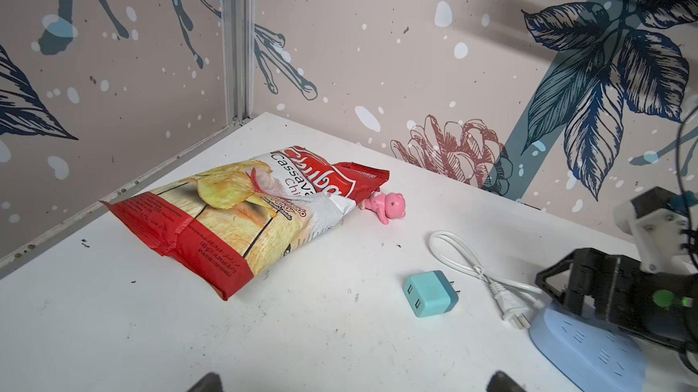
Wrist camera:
If the teal plug is going to bump into the blue socket block at (587,357) by moving sideways, it has to move which way in the picture, right or left? Return JSON.
Answer:
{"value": "right"}
If the camera image were flipped horizontally, on which side of the teal plug would the blue socket block at (587,357) appear, right or left? Return JSON.
Answer:
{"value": "left"}
If objects in the photo were listed from top to bottom, which of the teal plug or the blue socket block at (587,357) would come later? Return JSON.
Answer:
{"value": "the blue socket block"}
